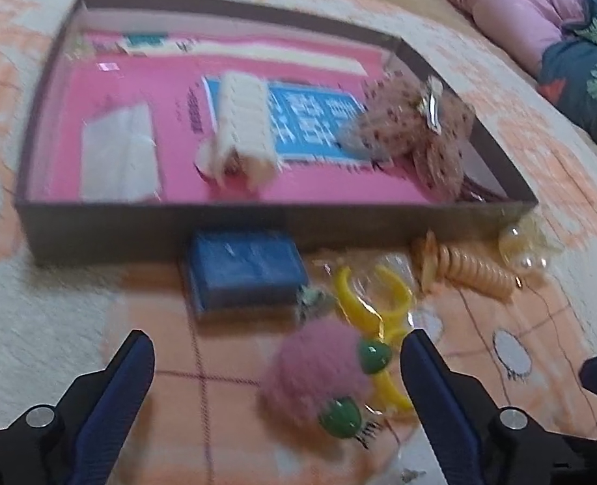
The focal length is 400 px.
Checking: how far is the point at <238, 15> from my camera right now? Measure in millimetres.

296

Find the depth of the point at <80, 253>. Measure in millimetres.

142

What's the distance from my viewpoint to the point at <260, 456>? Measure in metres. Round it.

0.13

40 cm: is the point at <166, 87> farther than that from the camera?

No.

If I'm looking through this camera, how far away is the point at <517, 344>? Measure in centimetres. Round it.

20

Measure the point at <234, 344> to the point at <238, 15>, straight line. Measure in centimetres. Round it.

27

